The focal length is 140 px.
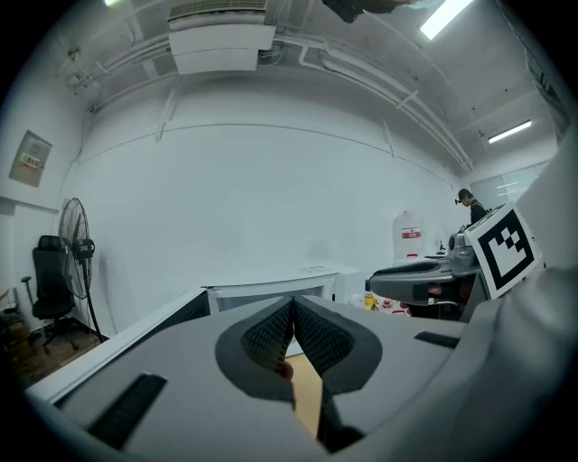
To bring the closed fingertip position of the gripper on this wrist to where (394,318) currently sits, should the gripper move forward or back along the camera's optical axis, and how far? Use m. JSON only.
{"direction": "back", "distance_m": 0.050}

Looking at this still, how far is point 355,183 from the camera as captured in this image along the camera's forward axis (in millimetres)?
1169

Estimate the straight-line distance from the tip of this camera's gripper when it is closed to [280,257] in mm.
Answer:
853

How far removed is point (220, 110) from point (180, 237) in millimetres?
1174

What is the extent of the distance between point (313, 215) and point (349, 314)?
3.239 feet

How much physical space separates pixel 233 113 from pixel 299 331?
1.53 metres

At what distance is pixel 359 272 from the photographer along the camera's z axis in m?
0.35

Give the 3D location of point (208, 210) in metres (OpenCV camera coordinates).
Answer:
(-0.564, -0.133, 0.858)

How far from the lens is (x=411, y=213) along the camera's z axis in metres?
1.06

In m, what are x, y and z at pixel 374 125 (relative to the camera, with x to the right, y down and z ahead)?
(1.130, -1.397, 1.390)

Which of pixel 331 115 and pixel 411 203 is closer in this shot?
pixel 331 115

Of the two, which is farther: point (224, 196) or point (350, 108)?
point (350, 108)

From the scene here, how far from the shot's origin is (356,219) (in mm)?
1128

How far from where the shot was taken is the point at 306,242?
1003 millimetres

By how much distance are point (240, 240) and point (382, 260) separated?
128.6 cm

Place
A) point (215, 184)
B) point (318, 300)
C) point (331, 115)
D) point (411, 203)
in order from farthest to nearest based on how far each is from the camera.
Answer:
1. point (411, 203)
2. point (331, 115)
3. point (215, 184)
4. point (318, 300)

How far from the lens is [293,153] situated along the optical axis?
1051 mm

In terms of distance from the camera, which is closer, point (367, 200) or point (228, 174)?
point (228, 174)

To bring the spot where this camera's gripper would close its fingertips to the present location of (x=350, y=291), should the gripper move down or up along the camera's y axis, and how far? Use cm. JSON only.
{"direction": "down", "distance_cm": 11.4}

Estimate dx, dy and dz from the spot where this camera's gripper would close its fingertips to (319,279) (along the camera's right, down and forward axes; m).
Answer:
(0.069, 0.076, 0.232)

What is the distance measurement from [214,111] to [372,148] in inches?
66.81

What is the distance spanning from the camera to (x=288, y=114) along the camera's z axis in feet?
3.58

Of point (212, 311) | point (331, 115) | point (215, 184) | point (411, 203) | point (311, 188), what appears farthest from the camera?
point (411, 203)

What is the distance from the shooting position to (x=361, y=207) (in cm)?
115.7

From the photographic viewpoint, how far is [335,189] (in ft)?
3.63

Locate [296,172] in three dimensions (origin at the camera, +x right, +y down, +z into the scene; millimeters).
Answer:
(55, -457, 1039)

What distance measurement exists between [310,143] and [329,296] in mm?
1223
